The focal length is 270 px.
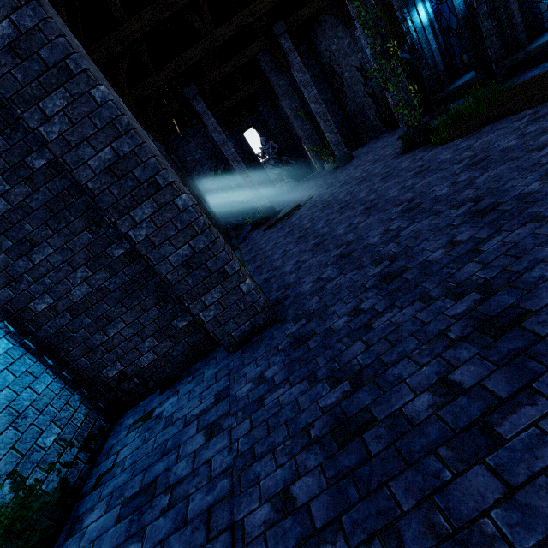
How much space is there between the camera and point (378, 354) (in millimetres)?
2717

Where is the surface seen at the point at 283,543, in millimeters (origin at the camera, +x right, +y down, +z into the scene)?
(67, 1820, 1852)

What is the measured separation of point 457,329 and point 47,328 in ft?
18.6

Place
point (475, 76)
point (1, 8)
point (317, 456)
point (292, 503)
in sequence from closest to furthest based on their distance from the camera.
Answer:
point (292, 503) < point (317, 456) < point (1, 8) < point (475, 76)

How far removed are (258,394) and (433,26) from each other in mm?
14512

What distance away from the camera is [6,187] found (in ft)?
12.6

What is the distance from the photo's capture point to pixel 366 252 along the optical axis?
15.5ft

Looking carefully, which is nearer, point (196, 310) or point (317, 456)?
point (317, 456)

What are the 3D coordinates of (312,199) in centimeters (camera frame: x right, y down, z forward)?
(170, -327, 1198)

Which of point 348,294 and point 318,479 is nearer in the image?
point 318,479

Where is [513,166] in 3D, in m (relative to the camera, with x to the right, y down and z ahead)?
(3.67, -1.65, 4.21)

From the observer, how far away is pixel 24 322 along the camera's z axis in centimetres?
434

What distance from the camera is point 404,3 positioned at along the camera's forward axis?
1062cm

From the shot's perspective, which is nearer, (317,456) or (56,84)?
(317,456)

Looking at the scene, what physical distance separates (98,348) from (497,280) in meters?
5.62

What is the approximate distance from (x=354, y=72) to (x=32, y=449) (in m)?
19.5

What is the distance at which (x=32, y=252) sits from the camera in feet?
13.5

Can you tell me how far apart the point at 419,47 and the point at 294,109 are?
818 centimetres

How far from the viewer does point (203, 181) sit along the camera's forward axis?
1814 centimetres

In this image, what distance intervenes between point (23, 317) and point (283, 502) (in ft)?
15.5

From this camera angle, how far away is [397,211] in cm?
540

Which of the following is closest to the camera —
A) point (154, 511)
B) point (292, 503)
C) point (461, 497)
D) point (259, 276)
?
point (461, 497)

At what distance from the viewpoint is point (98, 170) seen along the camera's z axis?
11.7ft
